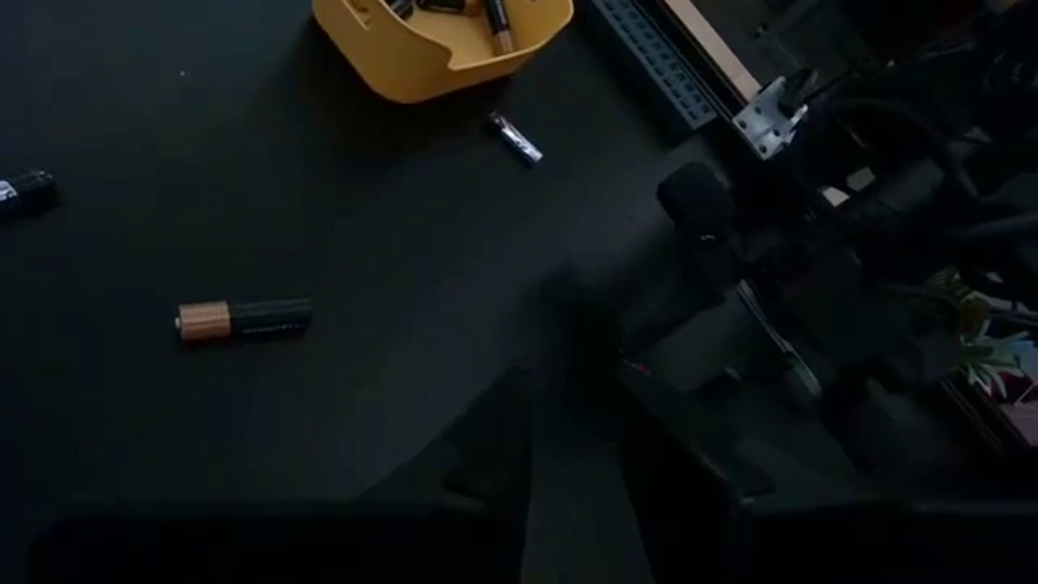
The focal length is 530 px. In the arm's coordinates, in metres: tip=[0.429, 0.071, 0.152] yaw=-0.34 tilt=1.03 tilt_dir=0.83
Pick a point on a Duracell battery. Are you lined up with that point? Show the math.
Duracell battery: pixel (211, 322)
Spot straight below the gripper: (354, 502)
Error right in the picture ≈ -0.070 m
Error up in the picture ≈ 0.056 m
Picture right, in the arm's axes = (cos(yaw), sin(yaw)) = (cos(-0.34), sin(-0.34)) = (0.943, -0.333)
Picture up, in the arm's axes = (-sin(yaw), cos(yaw)) = (0.333, 0.943)
Move = error right · picture right + error up · picture up = -0.070 · (0.943, -0.333) + 0.056 · (0.333, 0.943) = (-0.047, 0.076) m
Goal = tip + move = (0.429, 0.071) + (-0.047, 0.076) = (0.382, 0.147) m
Distance to move = √((-0.047)² + 0.076²) = 0.089 m
Lined up (within 0.02 m)? 0.089 ≥ 0.02, so no
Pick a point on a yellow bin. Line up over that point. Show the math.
Yellow bin: pixel (419, 57)
Spot straight below the gripper: (354, 502)
Error right in the picture ≈ -0.021 m (measured parallel to the ground, though from here the point appears right of the landing spot)
Error up in the picture ≈ 0.208 m
Picture right, in the arm's axes = (cos(yaw), sin(yaw)) = (cos(-0.34), sin(-0.34)) = (0.943, -0.333)
Picture up, in the arm's axes = (-sin(yaw), cos(yaw)) = (0.333, 0.943)
Move = error right · picture right + error up · picture up = -0.021 · (0.943, -0.333) + 0.208 · (0.333, 0.943) = (0.049, 0.203) m
Goal = tip + move = (0.429, 0.071) + (0.049, 0.203) = (0.478, 0.274) m
Distance to move = √(0.049² + 0.203²) = 0.209 m
Lined up to begin with (within 0.02 m)? 0.209 ≥ 0.02, so no
